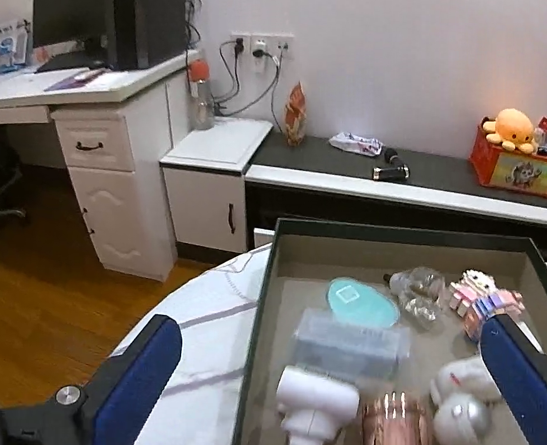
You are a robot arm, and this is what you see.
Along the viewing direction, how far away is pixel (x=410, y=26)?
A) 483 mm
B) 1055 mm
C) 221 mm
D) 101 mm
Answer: B
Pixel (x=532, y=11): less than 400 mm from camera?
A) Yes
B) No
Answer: B
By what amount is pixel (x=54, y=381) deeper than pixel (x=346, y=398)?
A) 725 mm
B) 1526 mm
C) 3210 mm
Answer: A
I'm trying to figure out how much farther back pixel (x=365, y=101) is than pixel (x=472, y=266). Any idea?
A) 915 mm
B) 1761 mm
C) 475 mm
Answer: A
